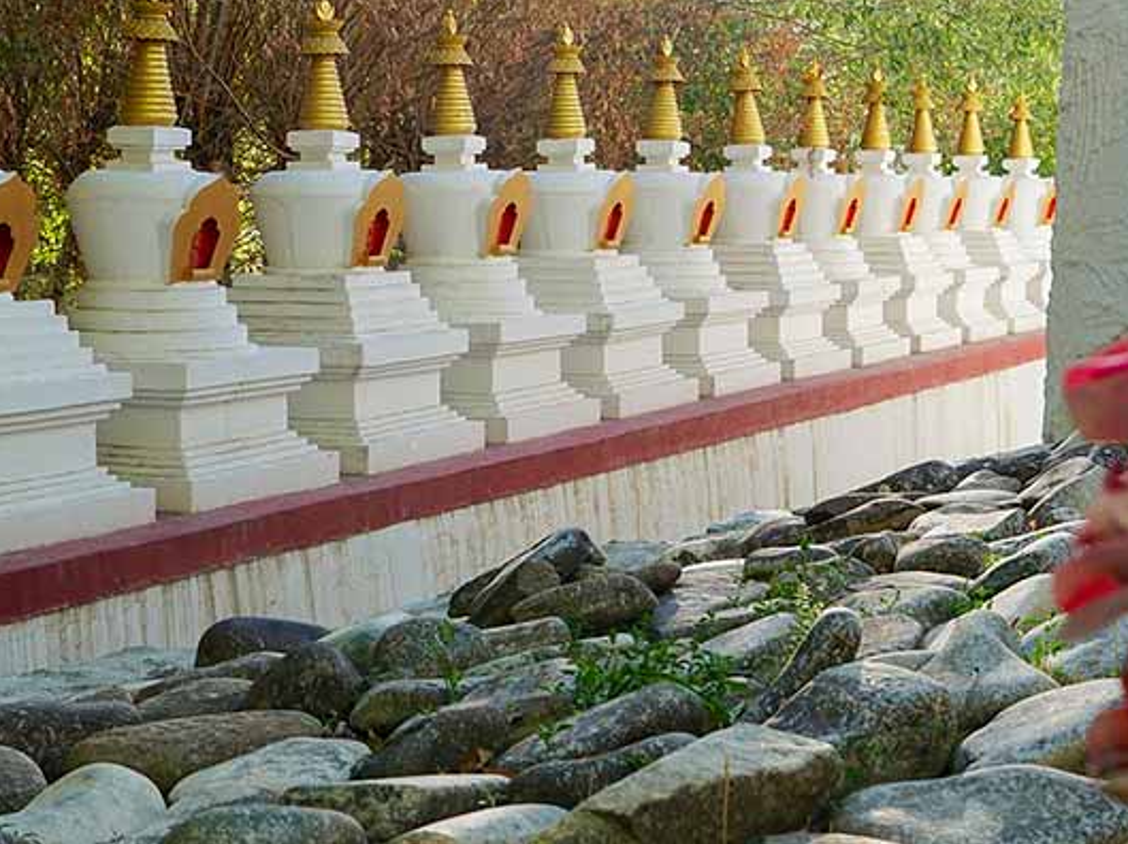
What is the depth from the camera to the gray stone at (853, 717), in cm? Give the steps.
Edge pixels: (770, 725), (957, 725)
Actual span across the line of sight: about 24.9 cm
Span in pixels = 957 - 770 = 187 px
Focal length: about 2340 px
Distance = focal length * actual span / span in pixels = 2340 * 24.9 / 187 = 311.6 cm
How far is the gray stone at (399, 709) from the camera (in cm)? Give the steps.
Edge pixels: (350, 731), (446, 680)
Actual span across the line of sight: about 18.4 cm
Span in pixels = sqrt((446 - 350)^2 + (731 - 680)^2) = 109 px
Distance = focal length * actual span / span in pixels = 2340 * 18.4 / 109 = 395.0 cm
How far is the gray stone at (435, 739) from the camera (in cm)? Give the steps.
Edge pixels: (374, 748), (512, 735)
Actual span across the line of sight: about 21.0 cm
Span in pixels = sqrt((512 - 374)^2 + (748 - 735)^2) = 139 px
Distance = focal length * actual span / span in pixels = 2340 * 21.0 / 139 = 353.5 cm
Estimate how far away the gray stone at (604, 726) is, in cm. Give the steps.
Edge pixels: (496, 763), (712, 721)
Actual span across the line of sight: about 31.7 cm
Span in pixels = sqrt((712 - 496)^2 + (763 - 721)^2) = 220 px
Distance = focal length * actual span / span in pixels = 2340 * 31.7 / 220 = 337.2 cm
